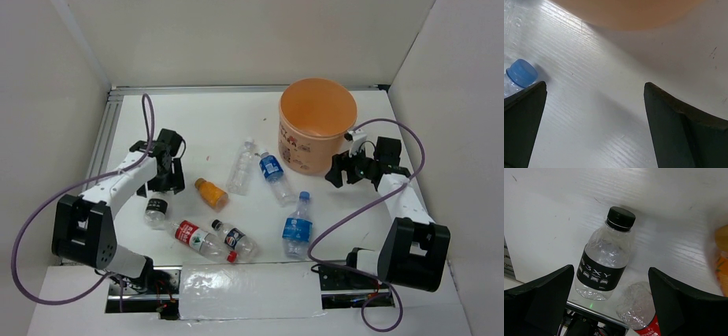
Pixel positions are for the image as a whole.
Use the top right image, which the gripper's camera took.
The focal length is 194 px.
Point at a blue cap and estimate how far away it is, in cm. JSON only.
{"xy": [521, 72], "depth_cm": 22.1}
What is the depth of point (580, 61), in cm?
24.5
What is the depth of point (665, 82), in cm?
22.6
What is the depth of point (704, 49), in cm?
21.8
